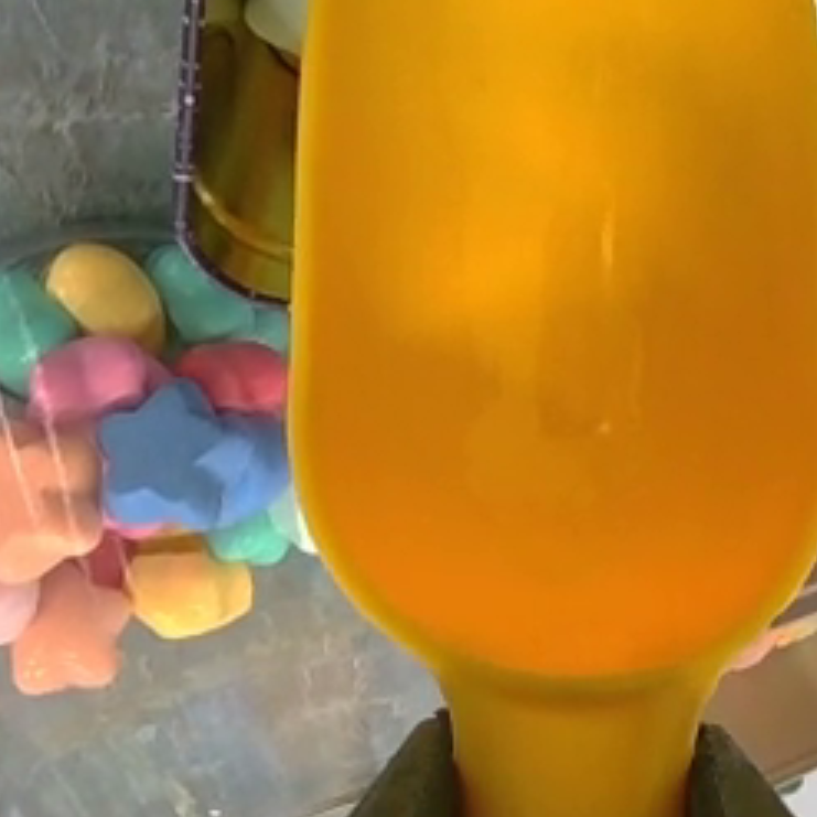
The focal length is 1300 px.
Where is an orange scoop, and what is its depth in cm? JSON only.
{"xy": [563, 266], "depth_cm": 10.9}
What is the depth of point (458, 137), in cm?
11.0
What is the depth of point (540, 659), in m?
0.11
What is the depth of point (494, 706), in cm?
11.5
